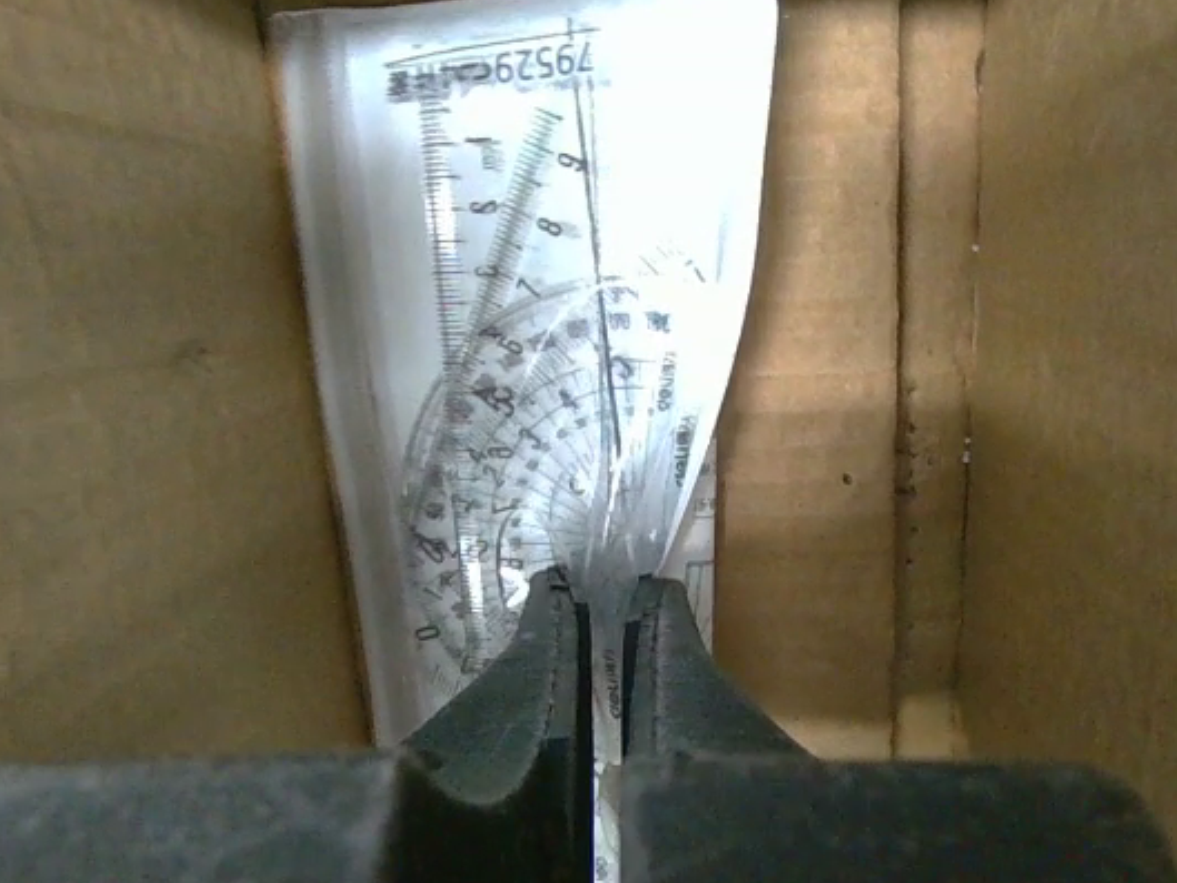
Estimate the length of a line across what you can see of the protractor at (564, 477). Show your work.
Actual size ≈ 4.8 cm
Opposite edges: (474, 335), (622, 567)
Size in the image = sqrt((622 - 474)^2 + (567 - 335)^2) = 275 px
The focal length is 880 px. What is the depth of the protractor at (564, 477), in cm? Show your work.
Depth = focal length * actual size / size in the image = 880 * 4.8 / 275 = 15.4 cm
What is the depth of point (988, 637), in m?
0.150
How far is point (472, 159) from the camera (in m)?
0.145
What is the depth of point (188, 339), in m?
0.129
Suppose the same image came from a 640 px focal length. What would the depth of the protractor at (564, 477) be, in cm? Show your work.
Depth = focal length * actual size / size in the image = 640 * 4.8 / 275 = 11.2 cm
